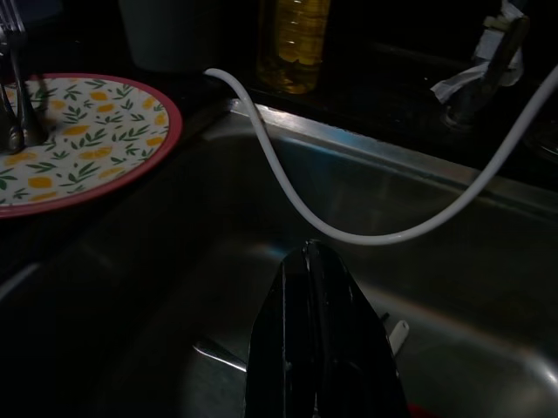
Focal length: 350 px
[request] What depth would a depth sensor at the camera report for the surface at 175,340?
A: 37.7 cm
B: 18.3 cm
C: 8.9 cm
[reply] A
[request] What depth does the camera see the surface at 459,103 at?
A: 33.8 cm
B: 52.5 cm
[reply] A
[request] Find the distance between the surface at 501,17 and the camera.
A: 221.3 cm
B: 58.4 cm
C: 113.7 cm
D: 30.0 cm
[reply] D
